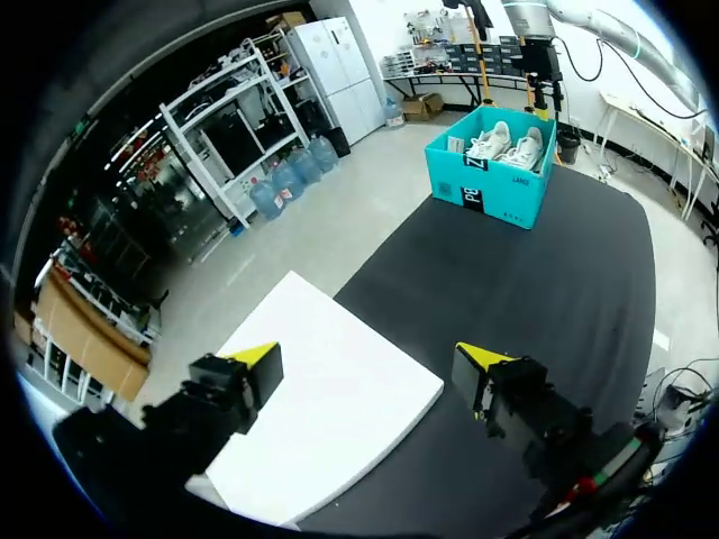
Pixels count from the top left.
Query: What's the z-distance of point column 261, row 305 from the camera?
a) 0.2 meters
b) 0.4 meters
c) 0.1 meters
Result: b)
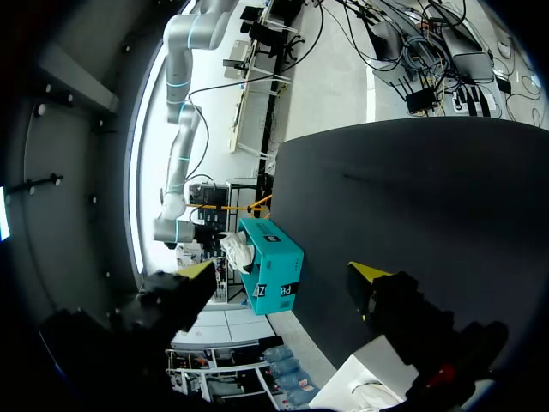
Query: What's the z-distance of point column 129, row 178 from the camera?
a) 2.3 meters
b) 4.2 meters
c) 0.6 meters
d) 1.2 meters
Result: a)
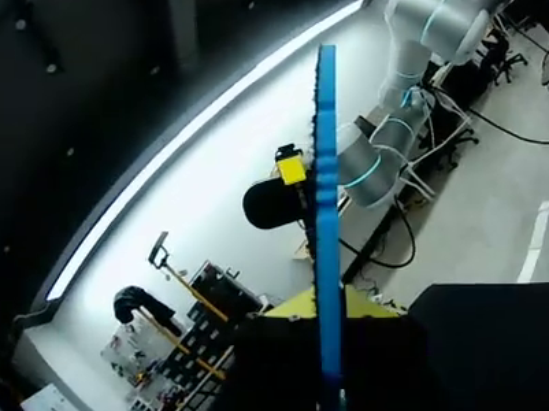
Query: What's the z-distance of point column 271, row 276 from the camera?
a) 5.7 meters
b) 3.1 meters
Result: b)
